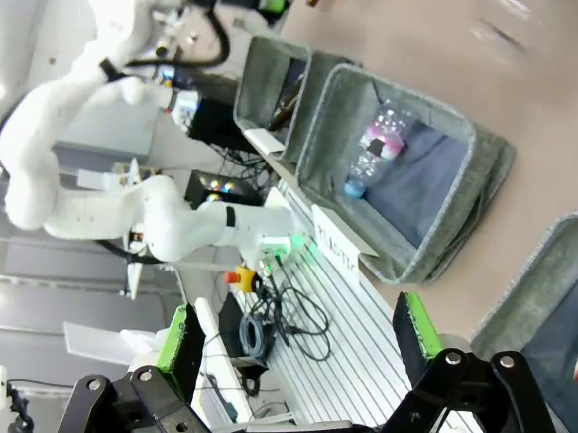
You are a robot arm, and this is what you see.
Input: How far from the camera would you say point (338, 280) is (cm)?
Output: Approximately 81.9cm
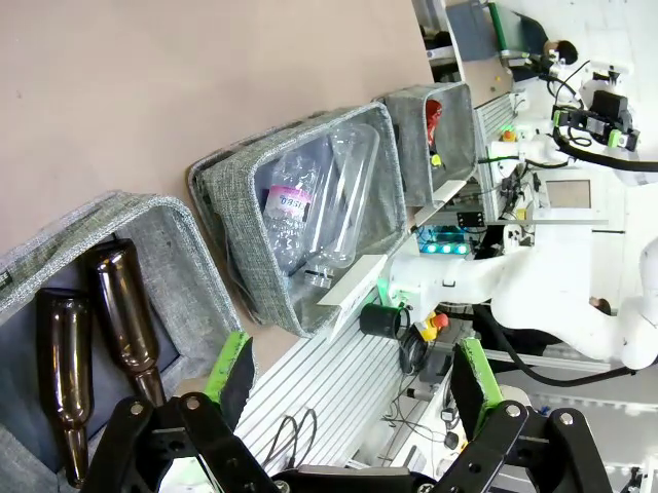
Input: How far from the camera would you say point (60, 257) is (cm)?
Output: Approximately 19.8cm
